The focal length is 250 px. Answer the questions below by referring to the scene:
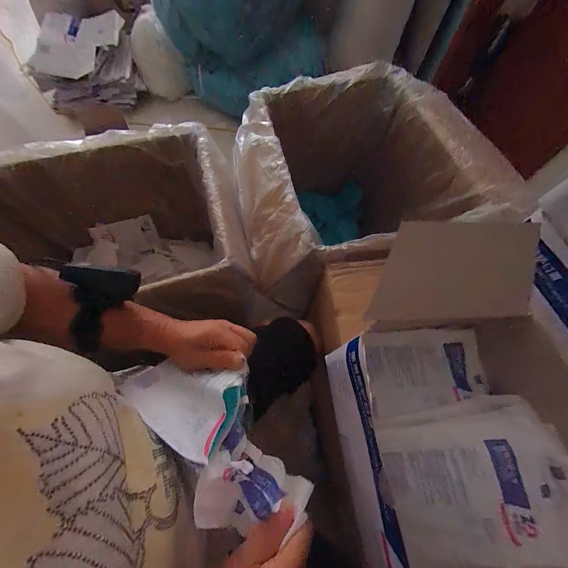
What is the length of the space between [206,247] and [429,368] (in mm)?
885

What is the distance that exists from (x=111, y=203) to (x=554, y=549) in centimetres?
106.0

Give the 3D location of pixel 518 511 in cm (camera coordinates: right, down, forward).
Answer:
(23.4, 22.6, 24.9)

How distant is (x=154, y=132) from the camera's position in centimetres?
62.6

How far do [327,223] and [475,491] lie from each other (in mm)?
902

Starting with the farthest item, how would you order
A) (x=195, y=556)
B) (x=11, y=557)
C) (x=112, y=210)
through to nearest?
(x=112, y=210), (x=195, y=556), (x=11, y=557)

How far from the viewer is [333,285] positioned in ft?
1.54

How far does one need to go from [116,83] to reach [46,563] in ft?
6.42

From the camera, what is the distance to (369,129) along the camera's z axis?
793mm

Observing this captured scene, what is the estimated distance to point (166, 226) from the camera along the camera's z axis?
2.867ft

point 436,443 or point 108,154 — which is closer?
point 436,443

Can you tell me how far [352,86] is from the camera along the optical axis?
745 mm

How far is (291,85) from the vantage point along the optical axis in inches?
29.69

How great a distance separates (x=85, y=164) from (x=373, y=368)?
81.7 centimetres

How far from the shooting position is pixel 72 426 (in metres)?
0.16

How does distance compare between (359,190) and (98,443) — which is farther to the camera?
(359,190)

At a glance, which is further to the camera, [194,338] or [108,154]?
[108,154]

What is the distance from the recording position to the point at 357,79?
0.75 metres

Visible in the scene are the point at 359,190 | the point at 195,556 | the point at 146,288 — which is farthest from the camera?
the point at 359,190

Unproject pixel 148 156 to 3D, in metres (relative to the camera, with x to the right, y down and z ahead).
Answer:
(-0.363, -0.341, 0.668)

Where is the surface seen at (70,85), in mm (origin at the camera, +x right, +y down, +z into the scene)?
(-1162, -1079, 1361)

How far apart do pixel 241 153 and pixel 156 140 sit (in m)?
0.21

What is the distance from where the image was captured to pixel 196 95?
1.58 meters
